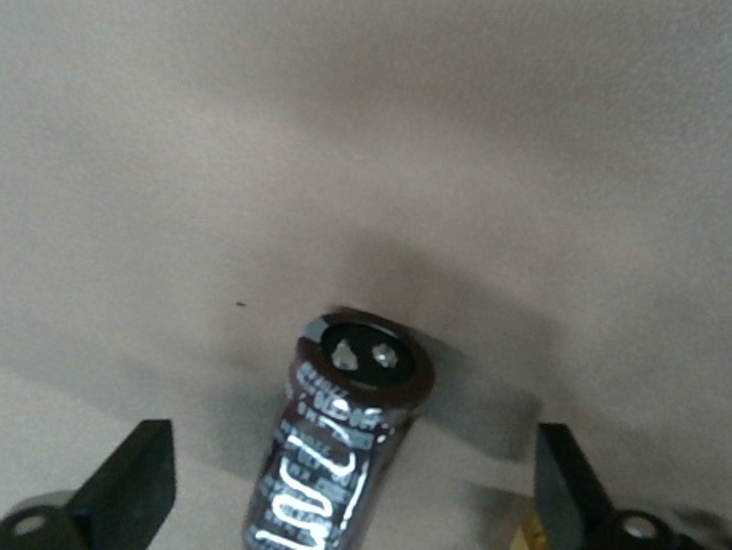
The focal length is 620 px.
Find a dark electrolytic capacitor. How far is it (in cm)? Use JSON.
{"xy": [362, 376], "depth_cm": 12.5}
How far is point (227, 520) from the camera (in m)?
0.176
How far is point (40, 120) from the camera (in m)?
0.135
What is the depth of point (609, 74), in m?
0.117
